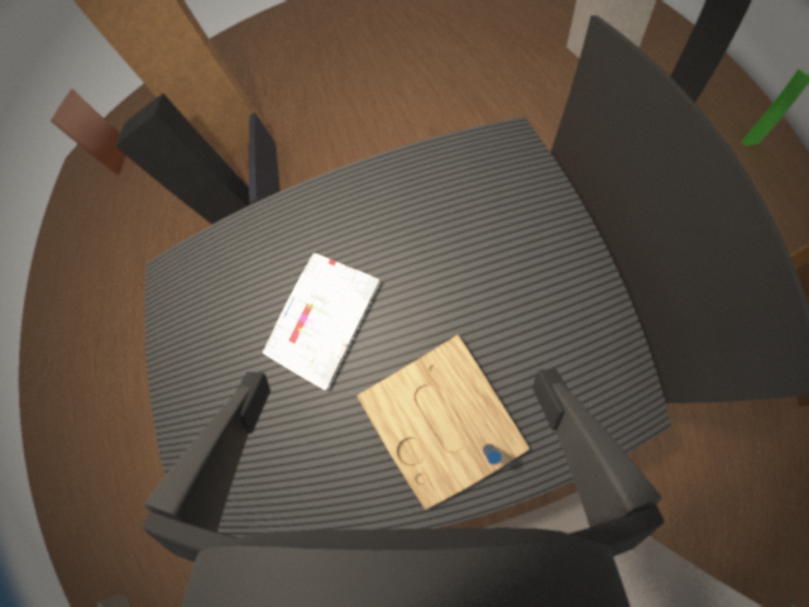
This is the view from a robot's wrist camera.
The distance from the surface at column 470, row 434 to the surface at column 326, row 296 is 324 millimetres.
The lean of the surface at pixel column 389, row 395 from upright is 90°.
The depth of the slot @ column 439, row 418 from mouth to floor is 7 millimetres.
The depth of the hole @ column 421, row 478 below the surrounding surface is 8 millimetres.
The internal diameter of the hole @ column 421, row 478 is 18 millimetres.
